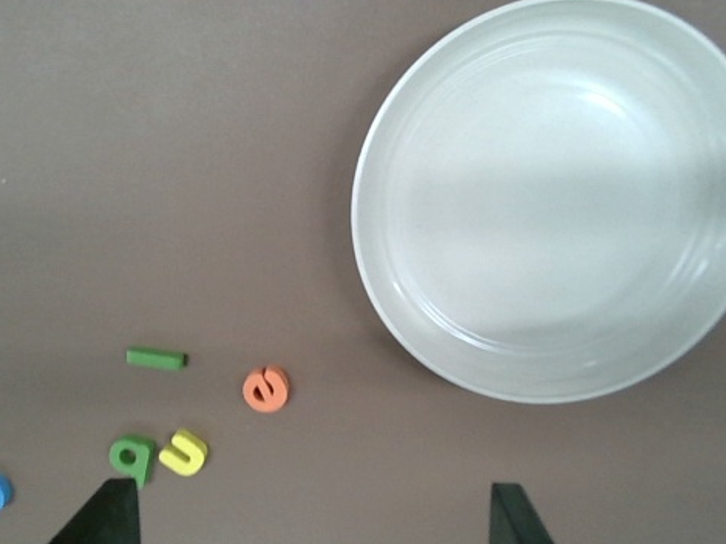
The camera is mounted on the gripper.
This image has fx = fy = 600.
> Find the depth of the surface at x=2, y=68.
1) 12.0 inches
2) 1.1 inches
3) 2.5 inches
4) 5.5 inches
1
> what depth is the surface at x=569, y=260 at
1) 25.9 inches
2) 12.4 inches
2
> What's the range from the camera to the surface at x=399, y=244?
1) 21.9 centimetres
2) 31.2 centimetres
2
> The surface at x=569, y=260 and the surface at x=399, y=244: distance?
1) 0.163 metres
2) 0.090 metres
2
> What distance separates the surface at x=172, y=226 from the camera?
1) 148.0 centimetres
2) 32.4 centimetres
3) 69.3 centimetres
2
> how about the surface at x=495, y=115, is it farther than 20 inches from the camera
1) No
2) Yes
1
